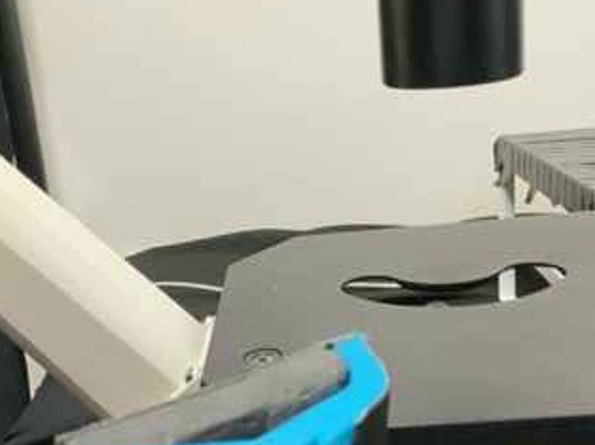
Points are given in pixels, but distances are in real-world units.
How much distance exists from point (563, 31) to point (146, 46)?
1.774 ft

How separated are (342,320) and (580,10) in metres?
0.874

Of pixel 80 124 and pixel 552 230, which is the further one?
pixel 80 124

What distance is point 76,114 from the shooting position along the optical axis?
1.173 m

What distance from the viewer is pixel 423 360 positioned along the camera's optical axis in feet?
0.842

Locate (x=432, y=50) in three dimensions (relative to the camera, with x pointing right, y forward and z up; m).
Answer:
(0.040, 0.253, 0.052)

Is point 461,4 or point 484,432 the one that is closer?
point 484,432

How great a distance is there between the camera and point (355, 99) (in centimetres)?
111.3

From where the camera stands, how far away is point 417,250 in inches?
14.02

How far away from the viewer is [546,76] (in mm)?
1067

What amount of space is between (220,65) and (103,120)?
18.9 centimetres

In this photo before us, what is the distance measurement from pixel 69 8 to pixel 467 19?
98.3 centimetres

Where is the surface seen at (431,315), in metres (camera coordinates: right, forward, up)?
(0.046, 0.289, -0.032)

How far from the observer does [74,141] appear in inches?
46.61

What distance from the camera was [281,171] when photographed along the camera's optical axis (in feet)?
3.770

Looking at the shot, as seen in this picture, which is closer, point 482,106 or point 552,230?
point 552,230

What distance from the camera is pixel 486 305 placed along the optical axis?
293 millimetres

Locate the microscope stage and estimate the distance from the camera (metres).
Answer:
(546, 336), 0.265 metres
